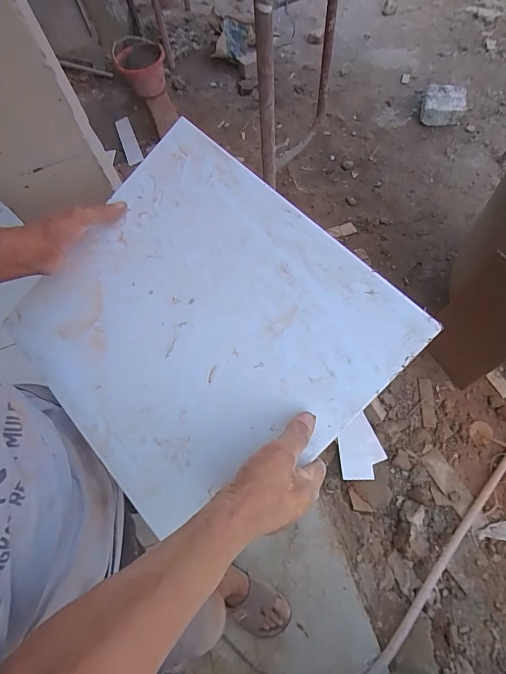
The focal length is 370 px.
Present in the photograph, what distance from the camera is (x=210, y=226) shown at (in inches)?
17.36

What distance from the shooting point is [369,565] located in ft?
3.567

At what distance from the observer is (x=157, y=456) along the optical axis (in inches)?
16.91

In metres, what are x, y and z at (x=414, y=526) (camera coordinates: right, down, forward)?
(0.468, 0.543, 1.132)

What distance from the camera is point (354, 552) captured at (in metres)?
1.102

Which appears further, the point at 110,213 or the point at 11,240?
the point at 110,213

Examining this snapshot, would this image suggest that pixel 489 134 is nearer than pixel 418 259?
No

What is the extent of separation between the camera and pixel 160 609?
26.4cm

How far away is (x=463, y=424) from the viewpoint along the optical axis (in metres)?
1.285

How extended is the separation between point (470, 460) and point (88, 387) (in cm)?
124.7

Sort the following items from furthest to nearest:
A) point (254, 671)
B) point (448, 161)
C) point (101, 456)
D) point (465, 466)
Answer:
point (448, 161), point (465, 466), point (254, 671), point (101, 456)

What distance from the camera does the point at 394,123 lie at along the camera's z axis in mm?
1987

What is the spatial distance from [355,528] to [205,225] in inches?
41.05

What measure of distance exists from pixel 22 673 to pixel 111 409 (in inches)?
9.28

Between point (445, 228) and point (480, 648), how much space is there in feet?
4.712

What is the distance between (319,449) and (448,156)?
1976 mm

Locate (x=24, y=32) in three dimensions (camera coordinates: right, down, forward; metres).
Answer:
(-0.265, -0.353, 0.392)

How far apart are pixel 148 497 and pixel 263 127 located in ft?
3.571

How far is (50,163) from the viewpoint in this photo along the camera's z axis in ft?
1.738

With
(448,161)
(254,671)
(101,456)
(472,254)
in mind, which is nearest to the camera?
(101,456)

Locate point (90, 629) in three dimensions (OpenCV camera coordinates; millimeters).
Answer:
(-107, 191, 261)

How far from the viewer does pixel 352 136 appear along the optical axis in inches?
78.06

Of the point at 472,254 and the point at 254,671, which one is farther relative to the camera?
the point at 472,254
